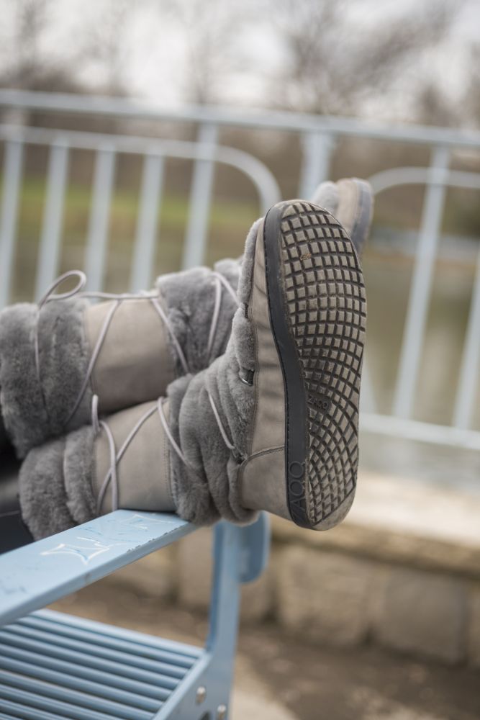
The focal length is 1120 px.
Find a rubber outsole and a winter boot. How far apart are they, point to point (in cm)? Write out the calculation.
Rubber outsole: pixel (315, 356), depth ≈ 85.4 cm
Winter boot: pixel (236, 405), depth ≈ 89.5 cm
Difference across the image ≈ 7.2 cm
Depth difference = 89.5 − 85.4 = 4.1 cm
Distance = √(difference across the image² + depth difference²) = √(7.2² + 4.1²) = 8.3 cm
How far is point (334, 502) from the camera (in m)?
0.891
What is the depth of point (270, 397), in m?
0.875
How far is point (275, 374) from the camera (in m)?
0.868
